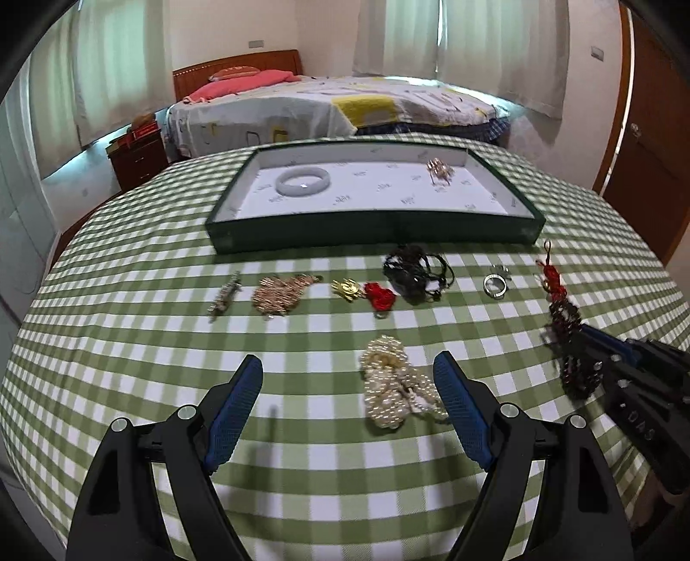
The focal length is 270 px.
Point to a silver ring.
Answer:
[496,283]

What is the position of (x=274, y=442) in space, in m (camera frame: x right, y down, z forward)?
(-0.040, 0.082, 0.121)

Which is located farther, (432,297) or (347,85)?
(347,85)

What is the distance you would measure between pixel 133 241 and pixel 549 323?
0.46 metres

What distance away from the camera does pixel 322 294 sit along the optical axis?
0.19 m

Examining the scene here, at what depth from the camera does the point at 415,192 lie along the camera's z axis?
0.985 feet

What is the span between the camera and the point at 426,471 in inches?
4.32

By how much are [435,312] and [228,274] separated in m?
0.17

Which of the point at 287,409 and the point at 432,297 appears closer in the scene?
the point at 287,409

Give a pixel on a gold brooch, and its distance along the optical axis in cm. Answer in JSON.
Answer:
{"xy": [347, 289], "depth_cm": 19.1}

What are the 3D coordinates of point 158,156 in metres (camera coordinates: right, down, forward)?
(-1.469, -1.018, 1.458)

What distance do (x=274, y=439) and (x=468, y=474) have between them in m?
0.11

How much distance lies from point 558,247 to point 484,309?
0.570 feet

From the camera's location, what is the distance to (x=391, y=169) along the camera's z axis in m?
0.35

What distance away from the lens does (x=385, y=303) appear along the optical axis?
17.8cm

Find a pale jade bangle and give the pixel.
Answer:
[303,180]

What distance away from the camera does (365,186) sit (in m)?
0.31

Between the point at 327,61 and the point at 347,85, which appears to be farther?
the point at 327,61

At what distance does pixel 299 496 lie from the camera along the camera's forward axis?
3.98 inches

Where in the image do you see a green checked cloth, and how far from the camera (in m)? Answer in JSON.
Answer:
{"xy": [302, 345], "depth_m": 0.164}

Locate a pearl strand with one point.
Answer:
(395, 384)

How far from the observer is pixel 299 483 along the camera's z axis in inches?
4.18

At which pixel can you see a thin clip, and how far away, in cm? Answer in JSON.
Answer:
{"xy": [224, 296], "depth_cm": 18.5}
